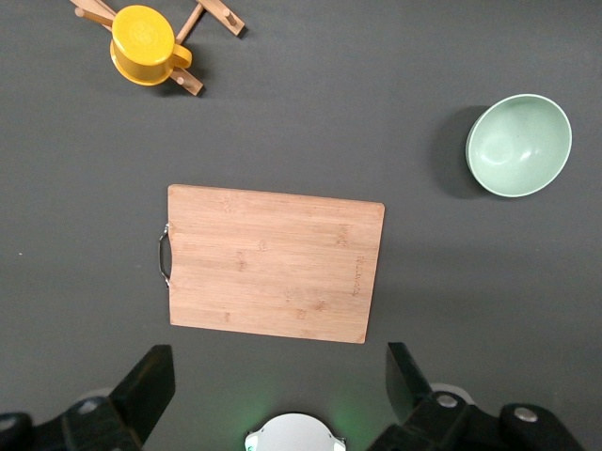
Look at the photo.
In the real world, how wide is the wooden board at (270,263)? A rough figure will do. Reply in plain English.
Measured across, the wooden board at (270,263) comes to 32 centimeters.

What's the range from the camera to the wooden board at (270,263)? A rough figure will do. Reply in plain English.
The distance from the camera to the wooden board at (270,263) is 58 centimeters.

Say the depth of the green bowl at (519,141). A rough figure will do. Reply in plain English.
The camera is separated from the green bowl at (519,141) by 52 centimeters.

